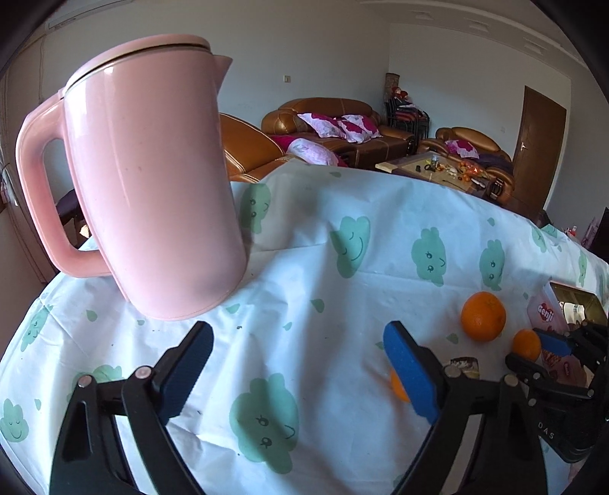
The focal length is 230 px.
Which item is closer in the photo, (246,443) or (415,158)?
(246,443)

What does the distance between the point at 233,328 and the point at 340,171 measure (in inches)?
8.12

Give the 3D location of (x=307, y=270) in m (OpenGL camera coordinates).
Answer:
(0.008, -0.008, -0.196)

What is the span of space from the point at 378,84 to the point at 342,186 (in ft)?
14.602

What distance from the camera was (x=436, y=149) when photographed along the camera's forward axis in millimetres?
2665

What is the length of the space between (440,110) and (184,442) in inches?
185.02

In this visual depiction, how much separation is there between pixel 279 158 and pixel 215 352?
100.5cm

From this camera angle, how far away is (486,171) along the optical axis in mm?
2192

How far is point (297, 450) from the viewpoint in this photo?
0.105m

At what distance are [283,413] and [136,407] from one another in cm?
10.0

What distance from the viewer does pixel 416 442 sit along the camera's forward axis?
103 millimetres

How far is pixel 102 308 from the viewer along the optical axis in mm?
168

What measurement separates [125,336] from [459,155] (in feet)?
12.209

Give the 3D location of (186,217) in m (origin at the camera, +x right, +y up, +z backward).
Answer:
(-0.079, 0.031, -0.149)

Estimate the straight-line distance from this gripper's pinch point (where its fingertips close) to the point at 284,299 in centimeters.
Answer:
5.8

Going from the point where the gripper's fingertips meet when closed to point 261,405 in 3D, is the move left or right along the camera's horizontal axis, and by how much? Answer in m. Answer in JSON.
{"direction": "left", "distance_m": 0.022}

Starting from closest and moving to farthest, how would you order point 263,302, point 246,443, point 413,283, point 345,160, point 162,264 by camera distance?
point 246,443 → point 162,264 → point 263,302 → point 413,283 → point 345,160

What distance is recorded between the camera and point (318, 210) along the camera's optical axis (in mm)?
235

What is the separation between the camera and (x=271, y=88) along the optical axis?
6.705 ft

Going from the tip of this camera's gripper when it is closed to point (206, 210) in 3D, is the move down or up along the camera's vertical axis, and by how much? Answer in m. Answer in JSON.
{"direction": "up", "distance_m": 0.072}

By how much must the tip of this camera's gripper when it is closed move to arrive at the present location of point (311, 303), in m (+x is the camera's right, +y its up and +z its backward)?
(0.010, 0.003, -0.043)

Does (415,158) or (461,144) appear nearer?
(415,158)

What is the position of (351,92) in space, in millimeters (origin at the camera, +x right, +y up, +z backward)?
(824, 2571, -2824)

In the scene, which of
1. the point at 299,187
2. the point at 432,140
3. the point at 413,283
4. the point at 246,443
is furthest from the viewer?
the point at 432,140

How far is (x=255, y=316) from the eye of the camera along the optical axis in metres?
0.174

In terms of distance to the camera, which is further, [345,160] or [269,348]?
[345,160]

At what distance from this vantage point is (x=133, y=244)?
137mm
